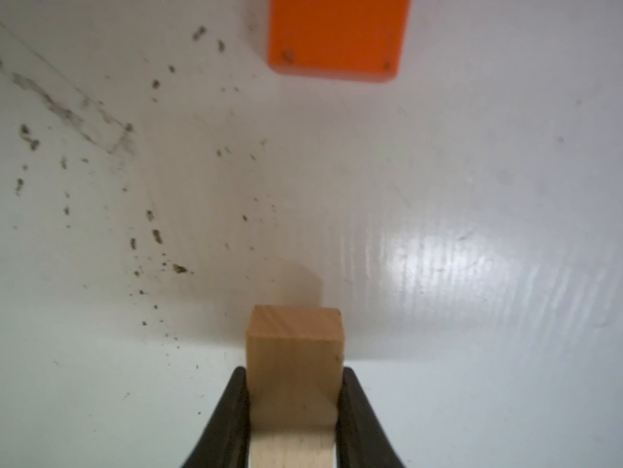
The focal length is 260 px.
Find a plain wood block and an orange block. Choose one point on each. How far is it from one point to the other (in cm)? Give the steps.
Plain wood block: pixel (295, 349), depth ≈ 7.1 cm
Orange block: pixel (337, 36), depth ≈ 5.5 cm
Difference in the image plane ≈ 6.9 cm
Depth difference = 7.1 - 5.5 = 1.6 cm
Distance = √(difference in the image plane² + depth difference²) = √(6.9² + 1.6²) = 7.1 cm
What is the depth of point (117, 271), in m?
0.10
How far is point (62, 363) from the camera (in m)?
0.12
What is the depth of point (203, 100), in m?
0.08
